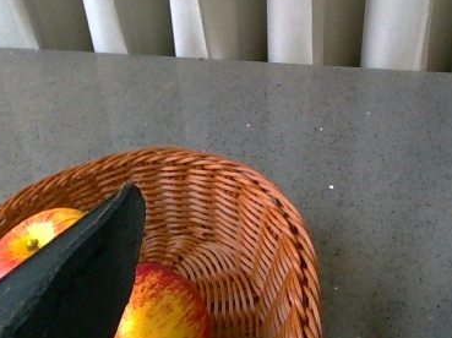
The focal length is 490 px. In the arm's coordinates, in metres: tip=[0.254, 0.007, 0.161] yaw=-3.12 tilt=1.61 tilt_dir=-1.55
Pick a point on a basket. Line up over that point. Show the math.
Basket: pixel (222, 225)
Where the gripper would land: below the picture
Offset right in the picture ≈ -0.058 m
Offset up in the picture ≈ 0.216 m
Picture right, in the arm's axes = (cos(yaw), sin(yaw)) = (cos(-3.12), sin(-3.12)) = (-1.000, -0.022)
Picture up, in the arm's axes = (-sin(yaw), cos(yaw)) = (0.022, -1.000)
Move = offset right × picture right + offset up × picture up = -0.058 × (-1.000, -0.022) + 0.216 × (0.022, -1.000) = (0.063, -0.215) m
Goal = tip + move = (0.254, 0.007) + (0.063, -0.215) = (0.317, -0.208) m
Distance to move = √(0.063² + (-0.215)²) = 0.224 m
Already lined up (within 0.02 m)? 0.224 ≥ 0.02, so no
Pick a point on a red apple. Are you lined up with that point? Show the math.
Red apple: pixel (44, 225)
Where the gripper would land: below the picture
Offset right in the picture ≈ -0.166 m
Offset up in the picture ≈ 0.163 m
Picture right, in the arm's axes = (cos(yaw), sin(yaw)) = (cos(-3.12), sin(-3.12)) = (-1.000, -0.022)
Picture up, in the arm's axes = (-sin(yaw), cos(yaw)) = (0.022, -1.000)
Move = offset right × picture right + offset up × picture up = -0.166 × (-1.000, -0.022) + 0.163 × (0.022, -1.000) = (0.170, -0.159) m
Goal = tip + move = (0.254, 0.007) + (0.170, -0.159) = (0.424, -0.152) m
Distance to move = √(0.170² + (-0.159)²) = 0.233 m
Lined up (within 0.02 m)? 0.233 ≥ 0.02, so no
